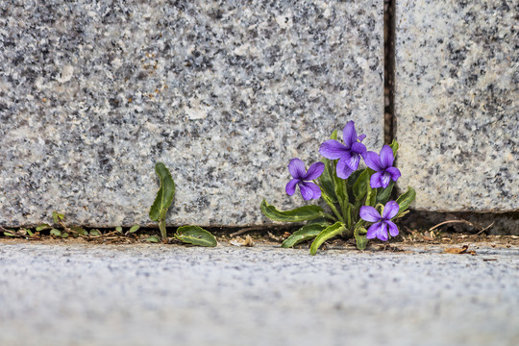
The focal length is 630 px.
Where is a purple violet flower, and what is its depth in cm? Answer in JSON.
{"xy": [345, 151], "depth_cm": 23.9}
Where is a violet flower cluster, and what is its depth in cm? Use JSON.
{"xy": [345, 171], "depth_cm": 23.9}
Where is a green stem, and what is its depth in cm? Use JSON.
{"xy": [330, 204], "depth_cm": 24.5}
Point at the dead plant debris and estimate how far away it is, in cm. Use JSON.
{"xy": [459, 251], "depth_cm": 23.1}
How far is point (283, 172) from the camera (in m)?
0.25
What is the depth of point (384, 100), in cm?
25.5
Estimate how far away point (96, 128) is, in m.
0.25
